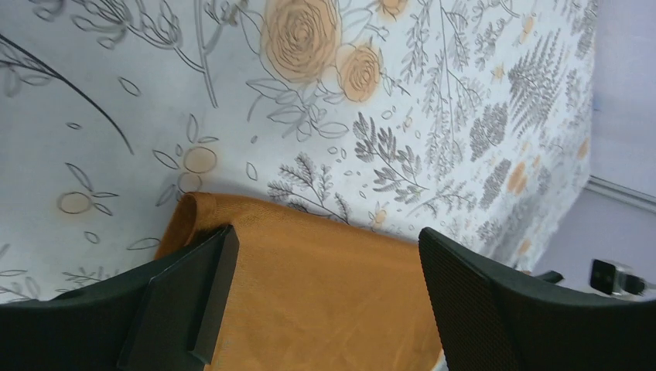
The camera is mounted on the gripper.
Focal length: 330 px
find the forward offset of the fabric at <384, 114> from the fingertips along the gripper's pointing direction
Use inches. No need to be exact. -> 3 in.
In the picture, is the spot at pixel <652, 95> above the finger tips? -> Yes.
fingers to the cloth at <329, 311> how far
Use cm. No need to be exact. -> Roughly 11 cm.
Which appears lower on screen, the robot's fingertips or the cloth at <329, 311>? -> In the picture, the cloth at <329, 311> appears lower than the robot's fingertips.
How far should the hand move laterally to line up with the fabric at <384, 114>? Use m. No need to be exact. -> Probably 0.03 m to the right.
